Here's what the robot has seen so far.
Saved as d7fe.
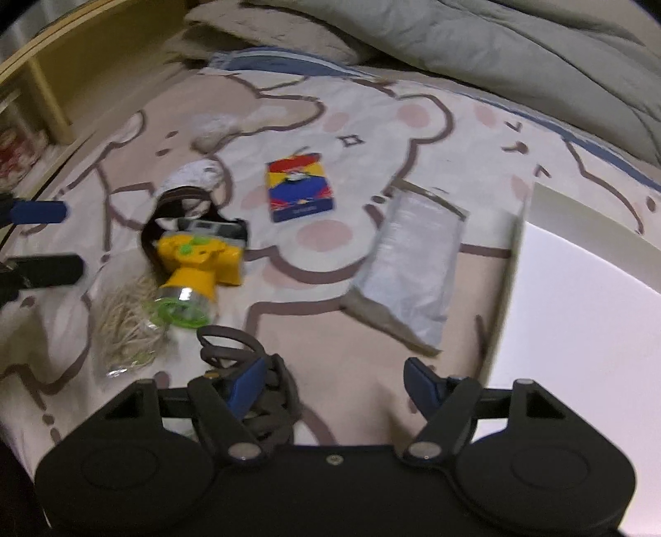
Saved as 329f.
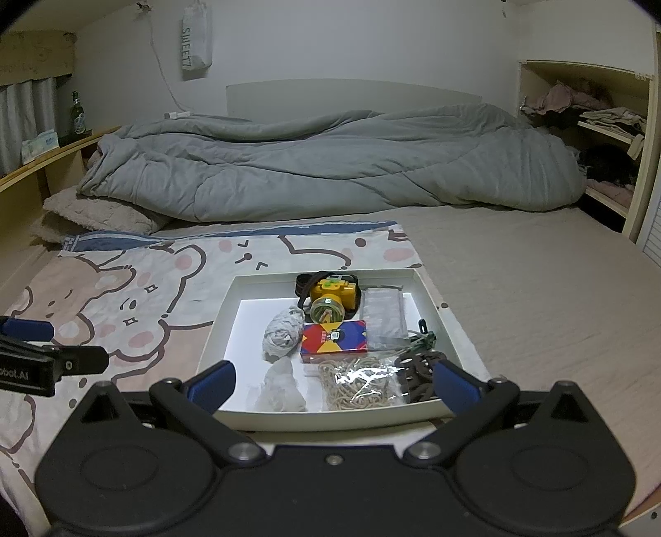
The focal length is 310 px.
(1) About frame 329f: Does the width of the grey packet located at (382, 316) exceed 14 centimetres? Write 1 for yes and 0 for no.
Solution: 0
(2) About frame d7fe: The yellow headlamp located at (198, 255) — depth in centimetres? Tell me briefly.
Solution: Roughly 21.7 centimetres.
